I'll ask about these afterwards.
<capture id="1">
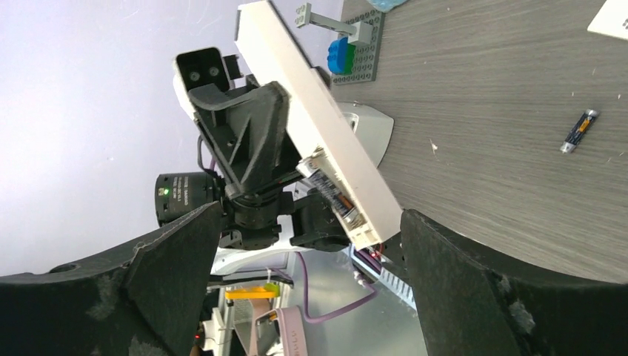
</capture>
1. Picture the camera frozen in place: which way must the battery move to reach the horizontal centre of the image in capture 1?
left
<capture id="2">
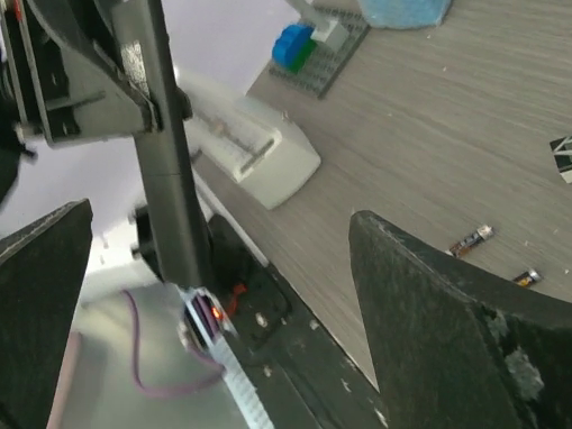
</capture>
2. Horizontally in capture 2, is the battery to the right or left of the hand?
right
